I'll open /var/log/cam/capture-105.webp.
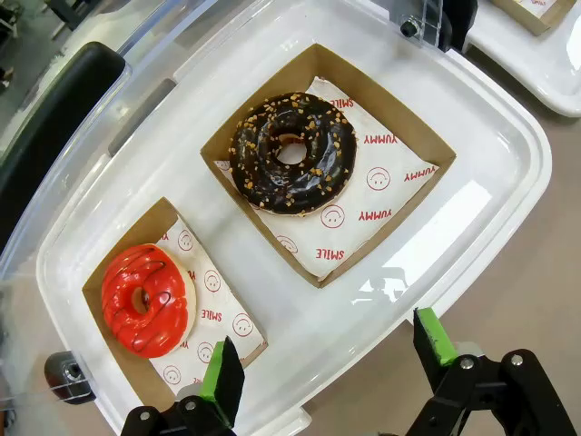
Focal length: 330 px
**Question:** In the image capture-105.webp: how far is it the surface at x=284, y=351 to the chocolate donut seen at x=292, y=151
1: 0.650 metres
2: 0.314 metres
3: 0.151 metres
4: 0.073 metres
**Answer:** 3

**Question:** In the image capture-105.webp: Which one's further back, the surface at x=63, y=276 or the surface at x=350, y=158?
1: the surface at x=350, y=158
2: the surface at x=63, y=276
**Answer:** 2

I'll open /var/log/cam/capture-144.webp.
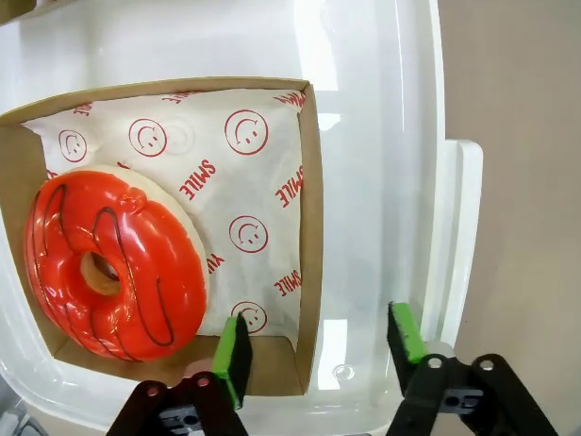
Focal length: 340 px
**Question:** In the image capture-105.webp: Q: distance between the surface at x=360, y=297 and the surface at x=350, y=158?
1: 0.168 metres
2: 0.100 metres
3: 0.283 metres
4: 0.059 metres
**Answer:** 2

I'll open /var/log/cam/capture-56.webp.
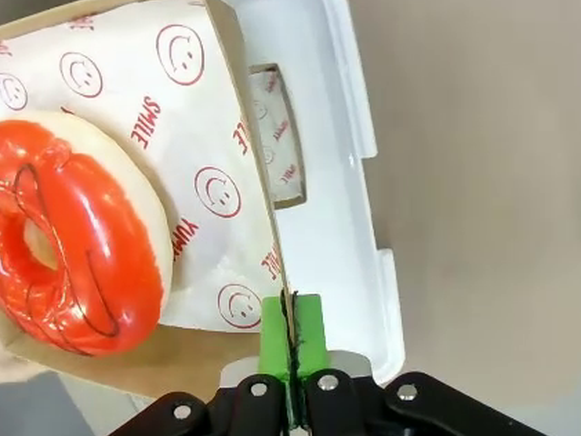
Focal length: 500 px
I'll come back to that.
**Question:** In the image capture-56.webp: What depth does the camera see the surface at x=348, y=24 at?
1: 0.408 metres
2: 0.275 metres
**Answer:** 1

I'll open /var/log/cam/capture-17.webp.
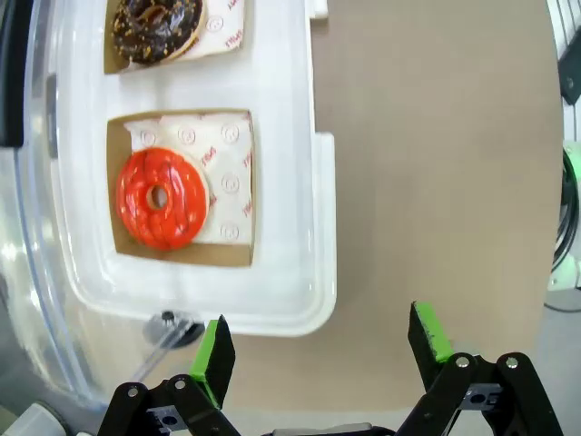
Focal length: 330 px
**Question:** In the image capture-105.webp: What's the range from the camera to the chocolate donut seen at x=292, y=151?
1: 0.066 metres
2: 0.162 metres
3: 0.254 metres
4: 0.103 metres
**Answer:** 3

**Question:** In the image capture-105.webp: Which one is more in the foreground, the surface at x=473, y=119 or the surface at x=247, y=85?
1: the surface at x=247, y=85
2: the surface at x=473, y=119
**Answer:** 2

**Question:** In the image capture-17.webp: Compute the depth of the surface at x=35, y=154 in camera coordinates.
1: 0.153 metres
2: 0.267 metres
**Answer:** 2

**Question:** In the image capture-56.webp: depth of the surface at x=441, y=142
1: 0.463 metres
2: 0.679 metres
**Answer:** 1

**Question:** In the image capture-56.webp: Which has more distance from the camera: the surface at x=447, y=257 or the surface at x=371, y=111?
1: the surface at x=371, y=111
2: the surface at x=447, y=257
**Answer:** 2

